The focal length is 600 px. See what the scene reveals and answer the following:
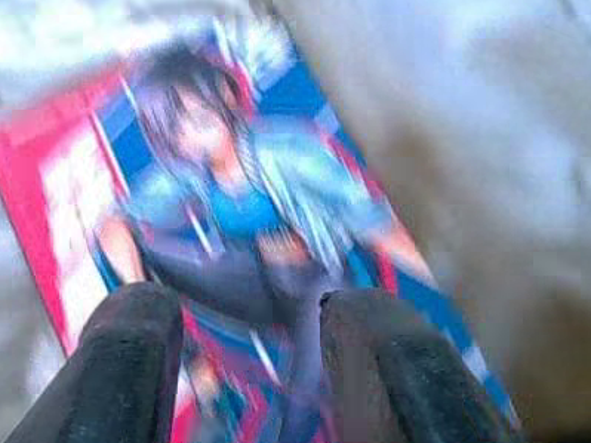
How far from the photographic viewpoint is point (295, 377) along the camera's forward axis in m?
0.22

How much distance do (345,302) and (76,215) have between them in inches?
6.95

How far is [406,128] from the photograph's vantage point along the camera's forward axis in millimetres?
266

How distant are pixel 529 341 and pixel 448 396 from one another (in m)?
0.21

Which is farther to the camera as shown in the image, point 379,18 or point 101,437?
point 379,18

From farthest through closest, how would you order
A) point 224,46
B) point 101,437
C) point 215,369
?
point 224,46, point 215,369, point 101,437

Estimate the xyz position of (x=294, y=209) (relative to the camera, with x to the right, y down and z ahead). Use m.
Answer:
(-0.002, -0.004, 0.246)

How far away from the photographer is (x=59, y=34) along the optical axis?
0.900 ft

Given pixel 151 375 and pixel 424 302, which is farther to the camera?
pixel 424 302

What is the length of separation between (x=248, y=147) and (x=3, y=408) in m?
0.15

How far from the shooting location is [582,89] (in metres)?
0.28

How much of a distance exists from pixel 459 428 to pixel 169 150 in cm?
20.9

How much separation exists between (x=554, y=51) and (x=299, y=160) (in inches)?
5.19

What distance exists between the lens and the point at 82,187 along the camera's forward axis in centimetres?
24.3

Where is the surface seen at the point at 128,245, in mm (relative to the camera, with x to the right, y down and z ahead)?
(-70, 10, 236)

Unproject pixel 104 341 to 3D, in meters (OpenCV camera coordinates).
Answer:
(-0.024, 0.015, 0.069)

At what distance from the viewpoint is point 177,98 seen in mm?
259

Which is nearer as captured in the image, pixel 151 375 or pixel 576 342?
pixel 151 375

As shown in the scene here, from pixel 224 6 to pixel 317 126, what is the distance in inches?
3.05

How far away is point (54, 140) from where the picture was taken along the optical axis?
0.25 meters

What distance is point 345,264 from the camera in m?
0.24

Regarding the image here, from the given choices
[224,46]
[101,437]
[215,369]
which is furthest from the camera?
[224,46]

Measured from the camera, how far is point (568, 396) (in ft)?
0.87
